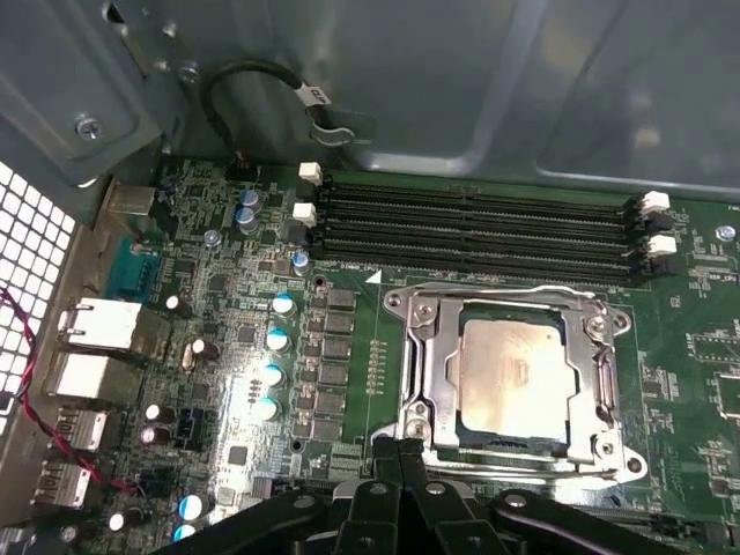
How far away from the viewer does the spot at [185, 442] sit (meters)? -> 0.162 m
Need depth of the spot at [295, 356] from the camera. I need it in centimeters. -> 18.3 cm
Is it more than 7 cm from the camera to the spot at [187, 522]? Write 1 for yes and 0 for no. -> 1
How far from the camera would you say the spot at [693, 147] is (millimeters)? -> 182 mm
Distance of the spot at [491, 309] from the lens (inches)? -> 7.3 in
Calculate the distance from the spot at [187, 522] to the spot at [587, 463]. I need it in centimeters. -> 14.4 cm
